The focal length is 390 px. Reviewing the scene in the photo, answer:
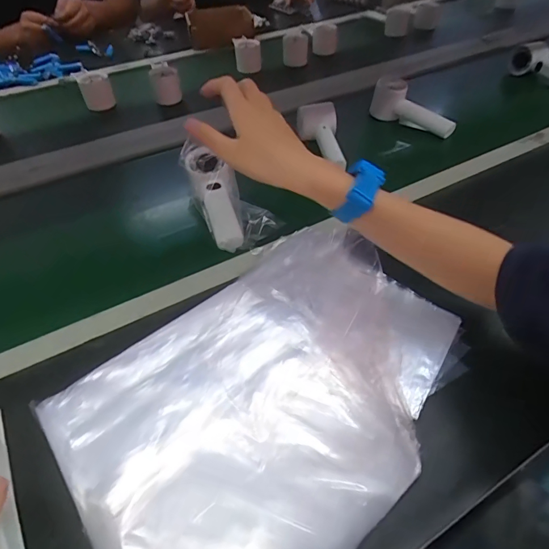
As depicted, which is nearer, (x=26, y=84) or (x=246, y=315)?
(x=246, y=315)

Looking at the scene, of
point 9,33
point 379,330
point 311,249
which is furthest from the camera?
point 9,33

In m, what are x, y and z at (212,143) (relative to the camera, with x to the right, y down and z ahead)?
(-0.056, -0.119, 0.356)

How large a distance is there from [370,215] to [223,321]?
170 millimetres

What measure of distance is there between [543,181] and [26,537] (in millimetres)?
726

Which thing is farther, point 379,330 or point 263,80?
point 263,80

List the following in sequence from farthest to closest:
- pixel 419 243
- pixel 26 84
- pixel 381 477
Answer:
pixel 26 84
pixel 419 243
pixel 381 477

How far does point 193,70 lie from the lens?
0.865 metres

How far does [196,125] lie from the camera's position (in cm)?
35.6

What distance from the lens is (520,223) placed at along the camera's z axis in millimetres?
534

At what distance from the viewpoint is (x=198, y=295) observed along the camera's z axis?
42.1 cm

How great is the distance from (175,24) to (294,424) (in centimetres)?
122.0

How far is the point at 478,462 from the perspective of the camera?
32.7cm

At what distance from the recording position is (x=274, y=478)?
11.70 inches

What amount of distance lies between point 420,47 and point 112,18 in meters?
0.823

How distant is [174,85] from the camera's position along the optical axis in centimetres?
74.3

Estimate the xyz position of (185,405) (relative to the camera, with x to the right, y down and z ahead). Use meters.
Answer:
(-0.073, 0.107, 0.323)

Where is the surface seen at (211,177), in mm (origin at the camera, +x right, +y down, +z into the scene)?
(-82, -126, 513)

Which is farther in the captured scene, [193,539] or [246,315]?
[246,315]

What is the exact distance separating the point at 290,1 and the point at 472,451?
113.7cm

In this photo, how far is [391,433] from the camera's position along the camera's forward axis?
32.1 centimetres

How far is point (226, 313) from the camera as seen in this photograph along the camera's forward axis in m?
0.390

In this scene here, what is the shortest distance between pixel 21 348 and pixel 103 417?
4.90 inches
